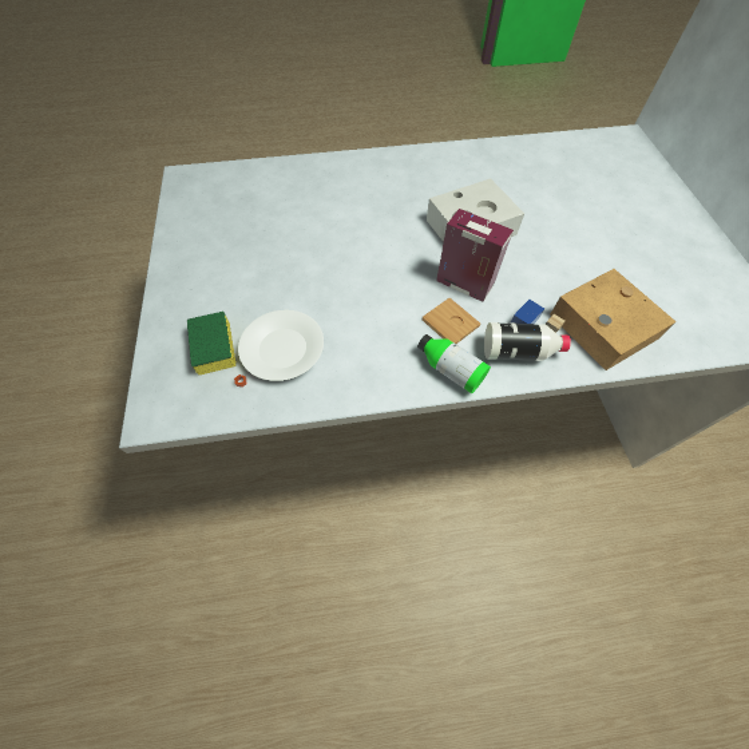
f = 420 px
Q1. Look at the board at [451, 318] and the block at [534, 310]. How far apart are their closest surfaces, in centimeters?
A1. 5.8

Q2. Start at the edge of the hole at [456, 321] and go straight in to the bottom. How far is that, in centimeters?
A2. 0.4

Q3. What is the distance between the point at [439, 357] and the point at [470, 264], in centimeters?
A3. 20.1

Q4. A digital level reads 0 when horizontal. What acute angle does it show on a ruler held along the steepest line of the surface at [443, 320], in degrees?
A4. 2

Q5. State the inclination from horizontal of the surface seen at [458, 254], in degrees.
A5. 90

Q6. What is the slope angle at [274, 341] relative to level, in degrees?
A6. 0

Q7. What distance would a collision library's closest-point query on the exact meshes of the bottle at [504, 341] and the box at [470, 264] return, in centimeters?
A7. 8.3

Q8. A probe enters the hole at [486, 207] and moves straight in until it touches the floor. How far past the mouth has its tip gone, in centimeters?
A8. 1.5

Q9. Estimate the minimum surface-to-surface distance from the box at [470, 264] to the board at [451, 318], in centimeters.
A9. 3.1

